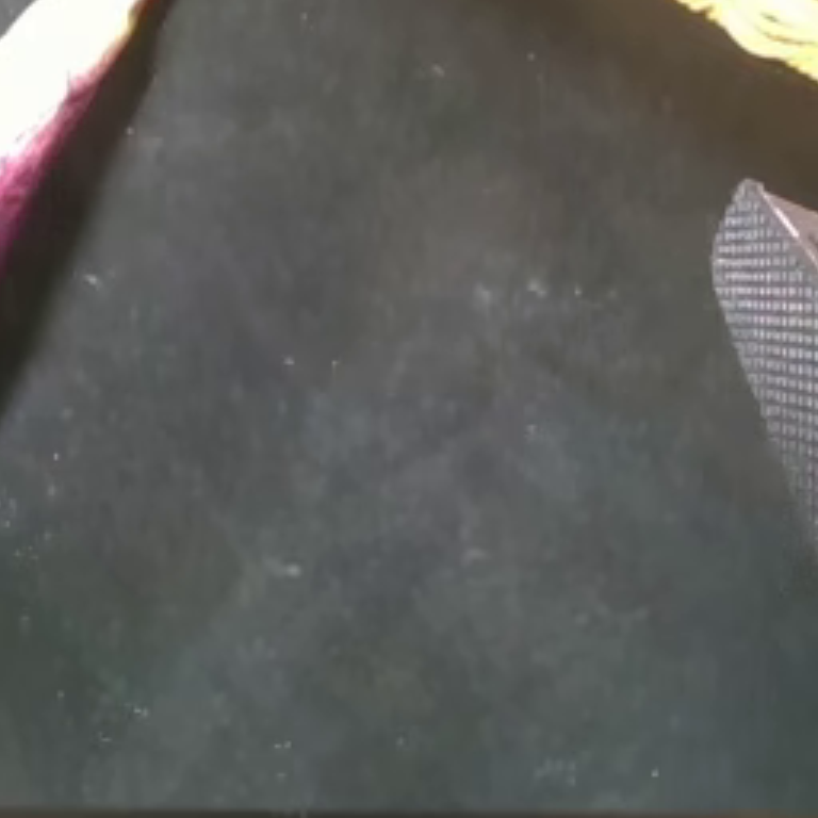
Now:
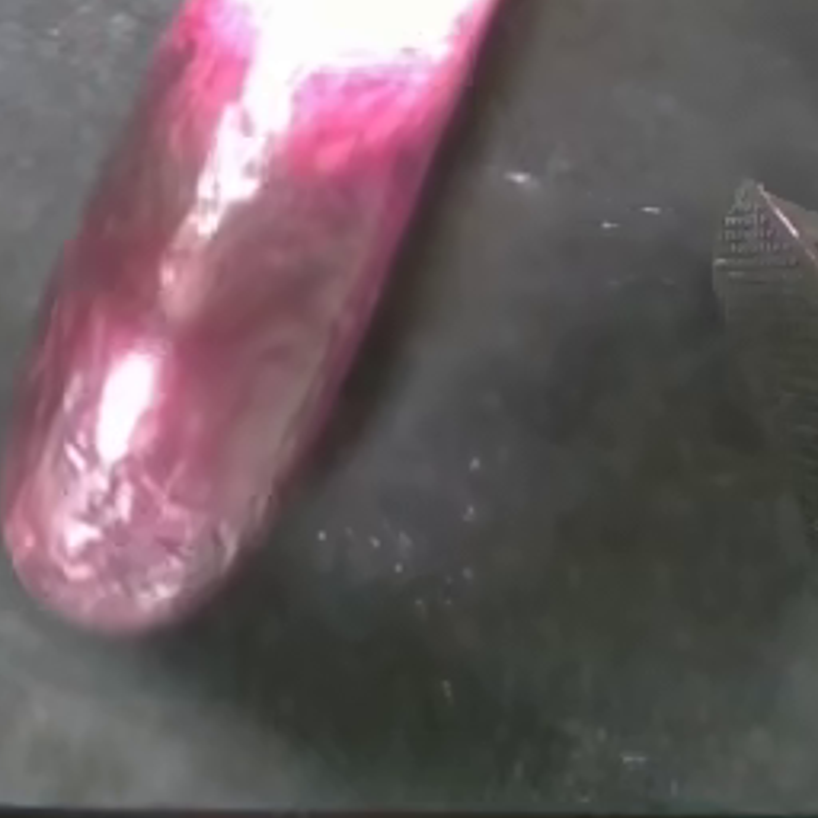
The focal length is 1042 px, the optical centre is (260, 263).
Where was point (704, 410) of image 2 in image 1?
[181, 438]
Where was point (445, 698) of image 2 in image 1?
[24, 630]
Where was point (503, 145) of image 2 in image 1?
[84, 260]
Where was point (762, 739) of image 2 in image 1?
[219, 705]
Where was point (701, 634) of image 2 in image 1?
[180, 606]
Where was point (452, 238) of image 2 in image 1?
[53, 307]
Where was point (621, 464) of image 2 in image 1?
[135, 468]
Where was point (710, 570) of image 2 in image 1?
[186, 556]
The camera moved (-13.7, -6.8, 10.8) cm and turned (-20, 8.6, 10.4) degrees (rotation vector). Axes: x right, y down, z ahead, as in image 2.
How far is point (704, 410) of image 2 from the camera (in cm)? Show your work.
Same point in image 1: (181, 438)
Lens distortion: small
Corrected for the turn = (181, 438) rotated by (20, -8.6, -10.4) degrees = (20, 98)
Disparity in x = 20 − 704 = -684 px
Pixels from centre = 20 − 260 = -240 px
Depth = (focal length × move right − pixels from centre × move ahead) / disparity = (1042 × (-13.7) − (-240) × 10.8) / (-684) = (-14275.4 − (-2592)) / (-684) = -11683.4 / (-684) = 17.1 cm
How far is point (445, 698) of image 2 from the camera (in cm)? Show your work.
Same point in image 1: (24, 630)
Lens distortion: small
Corrected for the turn = (24, 630) rotated by (20, -8.6, -10.4) degrees = (-89, 309)
Disparity in x = -89 − 445 = -534 px
Pixels from centre = -89 − 260 = -349 px
Depth = (focal length × move right − pixels from centre × move ahead) / disparity = (1042 × (-13.7) − (-349) × 10.8) / (-534) = (-14275.4 − (-3769.2)) / (-534) = -10506.2 / (-534) = 19.7 cm
